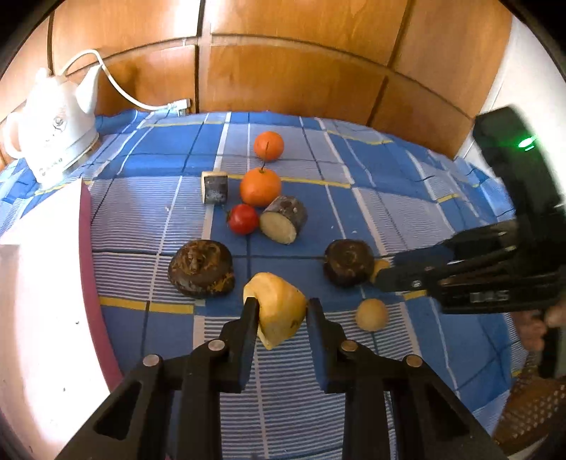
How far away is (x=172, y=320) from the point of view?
0.13 meters

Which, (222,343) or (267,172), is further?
(267,172)

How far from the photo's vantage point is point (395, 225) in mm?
235

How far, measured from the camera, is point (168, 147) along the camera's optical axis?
249mm

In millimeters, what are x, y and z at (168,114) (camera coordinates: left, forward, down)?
(220, 321, -257)

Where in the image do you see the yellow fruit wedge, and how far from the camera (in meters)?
[279,311], 0.110 meters

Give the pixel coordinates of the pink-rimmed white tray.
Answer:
(84, 247)

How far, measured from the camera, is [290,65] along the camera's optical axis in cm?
30.3

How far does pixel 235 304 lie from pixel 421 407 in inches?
5.21

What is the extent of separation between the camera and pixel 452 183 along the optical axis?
365mm

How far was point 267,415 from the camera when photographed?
0.347ft

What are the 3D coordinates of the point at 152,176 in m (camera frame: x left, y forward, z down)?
(0.149, 0.211, -0.082)

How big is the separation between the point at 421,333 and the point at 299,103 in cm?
44.2

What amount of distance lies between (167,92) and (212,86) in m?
0.09

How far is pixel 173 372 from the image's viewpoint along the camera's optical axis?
0.209 feet

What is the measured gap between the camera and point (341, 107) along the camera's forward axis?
15.23 inches

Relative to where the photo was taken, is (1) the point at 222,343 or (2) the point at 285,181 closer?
(1) the point at 222,343

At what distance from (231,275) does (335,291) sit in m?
0.08

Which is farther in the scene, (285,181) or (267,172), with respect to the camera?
(285,181)
